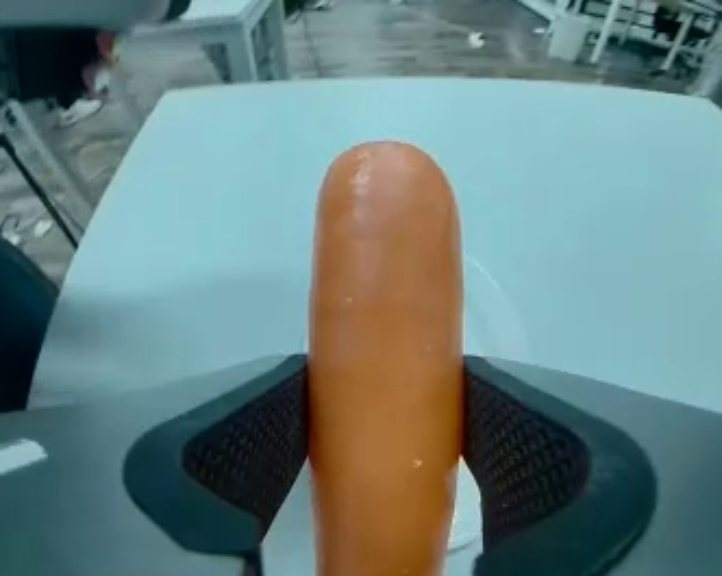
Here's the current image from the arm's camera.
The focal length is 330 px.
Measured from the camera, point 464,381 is 104 mm away.
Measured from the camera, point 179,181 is 268 mm away.
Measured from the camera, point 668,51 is 1997 mm away.
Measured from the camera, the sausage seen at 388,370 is 95 mm away.
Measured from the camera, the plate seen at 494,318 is 204 mm away.
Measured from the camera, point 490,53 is 1932 mm away.
